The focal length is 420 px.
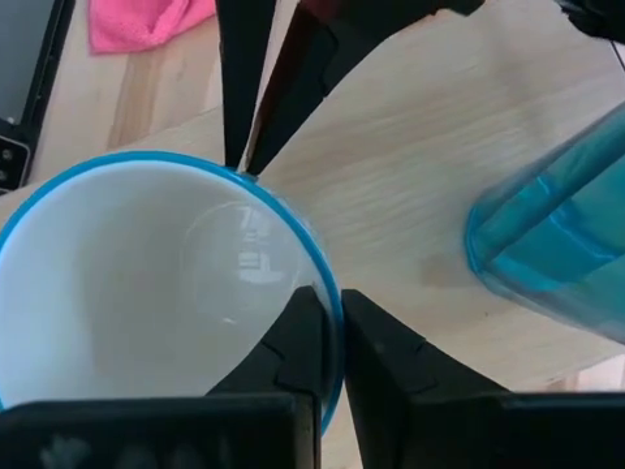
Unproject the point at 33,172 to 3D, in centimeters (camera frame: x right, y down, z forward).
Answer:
(-25.1, -5.6, 37.1)

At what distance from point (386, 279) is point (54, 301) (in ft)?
0.501

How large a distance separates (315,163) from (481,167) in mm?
87

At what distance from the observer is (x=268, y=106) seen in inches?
5.09

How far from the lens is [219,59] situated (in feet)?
1.243

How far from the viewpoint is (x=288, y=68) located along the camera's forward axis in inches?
4.87

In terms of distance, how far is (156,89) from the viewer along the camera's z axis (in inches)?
14.86

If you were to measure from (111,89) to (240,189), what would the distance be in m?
0.345

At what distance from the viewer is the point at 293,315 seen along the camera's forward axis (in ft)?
0.282

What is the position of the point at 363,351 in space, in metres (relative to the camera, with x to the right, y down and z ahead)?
(0.010, 0.022, 0.081)

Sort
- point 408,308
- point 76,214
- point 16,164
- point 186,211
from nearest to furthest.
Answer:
point 76,214, point 186,211, point 408,308, point 16,164

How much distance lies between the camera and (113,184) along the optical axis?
0.345 ft

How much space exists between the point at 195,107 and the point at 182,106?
0.012m

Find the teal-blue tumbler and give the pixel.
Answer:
(613, 223)

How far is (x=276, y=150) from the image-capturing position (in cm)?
13.7

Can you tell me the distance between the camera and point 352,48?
0.116 metres

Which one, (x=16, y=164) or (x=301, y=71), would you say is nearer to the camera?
(x=301, y=71)

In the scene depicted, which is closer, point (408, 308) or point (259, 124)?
point (259, 124)
